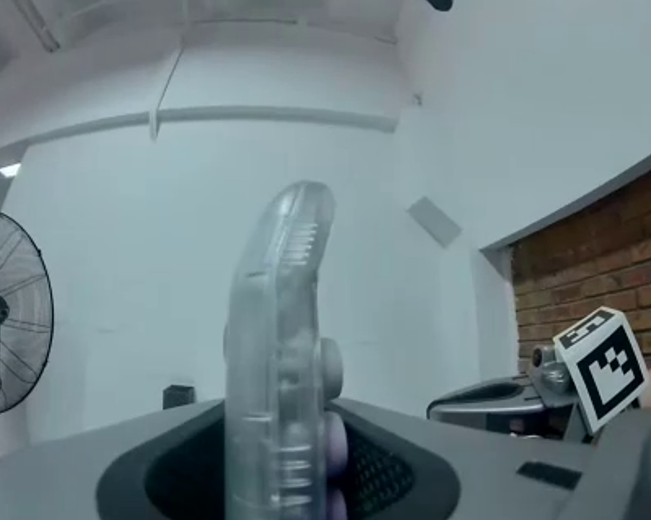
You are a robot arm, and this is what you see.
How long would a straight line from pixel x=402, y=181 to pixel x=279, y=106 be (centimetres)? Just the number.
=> 73.0
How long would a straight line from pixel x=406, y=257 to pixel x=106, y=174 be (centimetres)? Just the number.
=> 152.8
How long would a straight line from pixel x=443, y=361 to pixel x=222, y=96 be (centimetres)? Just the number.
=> 169.0
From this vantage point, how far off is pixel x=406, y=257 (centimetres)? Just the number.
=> 111.2
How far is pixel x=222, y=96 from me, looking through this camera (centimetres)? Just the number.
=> 111.9
